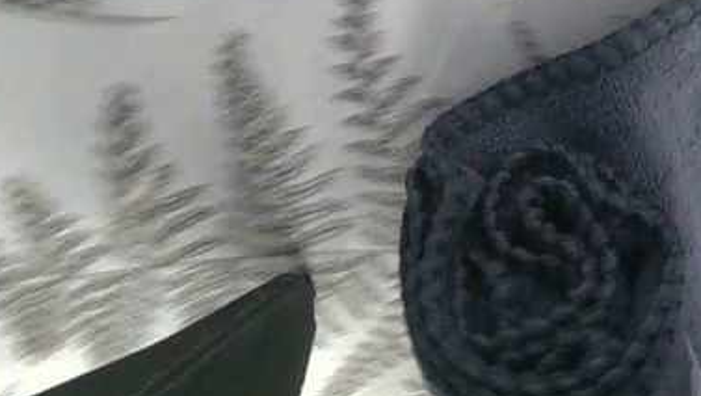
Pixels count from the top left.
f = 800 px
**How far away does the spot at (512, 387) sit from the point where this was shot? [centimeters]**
Depth: 12.5 cm.

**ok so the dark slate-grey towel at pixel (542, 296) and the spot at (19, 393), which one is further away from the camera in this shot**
The spot at (19, 393) is further away.

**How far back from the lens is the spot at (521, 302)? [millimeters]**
Estimated at 126 mm.

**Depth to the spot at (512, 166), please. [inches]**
Around 5.3 in.

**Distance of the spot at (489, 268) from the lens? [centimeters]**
The depth is 12.7 cm.

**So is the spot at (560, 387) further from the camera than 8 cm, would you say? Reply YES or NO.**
YES

